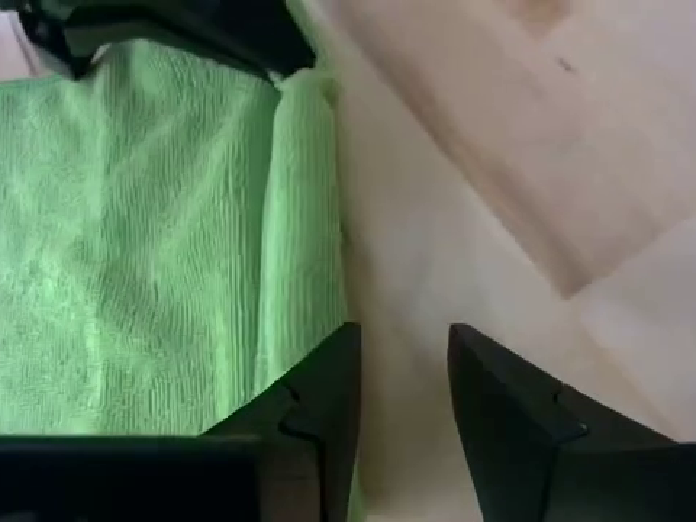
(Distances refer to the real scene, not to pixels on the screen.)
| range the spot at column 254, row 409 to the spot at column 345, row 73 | 14.1 cm |
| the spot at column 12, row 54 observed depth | 24.9 cm |
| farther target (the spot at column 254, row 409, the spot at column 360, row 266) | the spot at column 360, row 266 |
